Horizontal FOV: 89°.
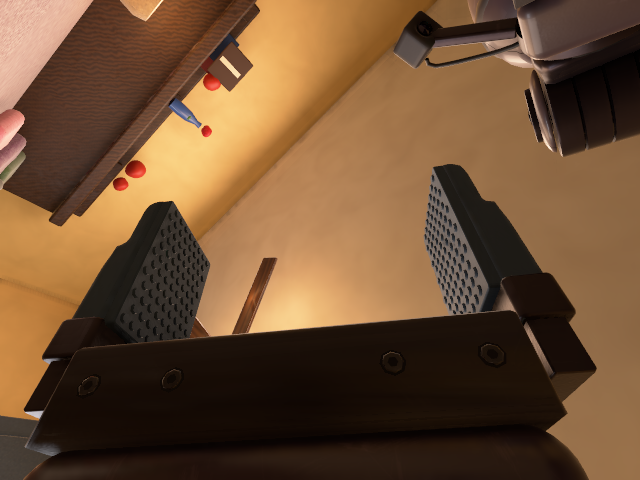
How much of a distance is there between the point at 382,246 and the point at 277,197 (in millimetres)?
1458

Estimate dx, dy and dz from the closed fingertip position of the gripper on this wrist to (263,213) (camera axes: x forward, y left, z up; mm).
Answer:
(3014, 542, 249)

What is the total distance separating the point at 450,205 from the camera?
99mm

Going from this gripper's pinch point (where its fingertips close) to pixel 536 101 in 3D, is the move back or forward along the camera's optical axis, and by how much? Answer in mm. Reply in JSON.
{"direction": "forward", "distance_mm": 87}

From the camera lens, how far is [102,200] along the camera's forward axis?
319.6cm

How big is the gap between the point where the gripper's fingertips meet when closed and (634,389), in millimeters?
1441

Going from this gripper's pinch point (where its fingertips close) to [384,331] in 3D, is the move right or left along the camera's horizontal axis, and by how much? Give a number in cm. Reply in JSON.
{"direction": "right", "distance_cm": 1.8}

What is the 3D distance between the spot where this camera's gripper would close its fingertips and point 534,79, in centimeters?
20.1

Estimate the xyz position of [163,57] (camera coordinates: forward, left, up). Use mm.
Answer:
(2577, 1242, 1448)

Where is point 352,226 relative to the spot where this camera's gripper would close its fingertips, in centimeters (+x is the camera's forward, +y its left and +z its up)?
(212.6, -23.1, 8.6)

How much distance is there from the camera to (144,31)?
2.45m

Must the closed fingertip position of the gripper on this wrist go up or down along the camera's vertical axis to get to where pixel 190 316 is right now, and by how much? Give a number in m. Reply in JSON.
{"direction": "down", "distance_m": 0.037}

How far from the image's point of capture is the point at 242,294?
267.2 cm

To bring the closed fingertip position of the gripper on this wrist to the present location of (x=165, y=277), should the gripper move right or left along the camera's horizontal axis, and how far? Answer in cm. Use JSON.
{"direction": "left", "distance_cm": 4.7}

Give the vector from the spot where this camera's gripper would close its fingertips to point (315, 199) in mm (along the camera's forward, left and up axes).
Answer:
(2579, 32, 330)

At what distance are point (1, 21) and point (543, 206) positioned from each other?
232.2 cm

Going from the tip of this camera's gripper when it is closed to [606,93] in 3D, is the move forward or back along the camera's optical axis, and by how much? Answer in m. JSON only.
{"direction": "forward", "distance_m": 0.060}

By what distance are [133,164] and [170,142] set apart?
0.41 metres

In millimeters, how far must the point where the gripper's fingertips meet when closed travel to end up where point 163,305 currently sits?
60

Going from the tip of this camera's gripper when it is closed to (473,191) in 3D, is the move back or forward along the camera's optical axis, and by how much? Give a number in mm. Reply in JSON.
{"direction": "back", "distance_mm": 31}
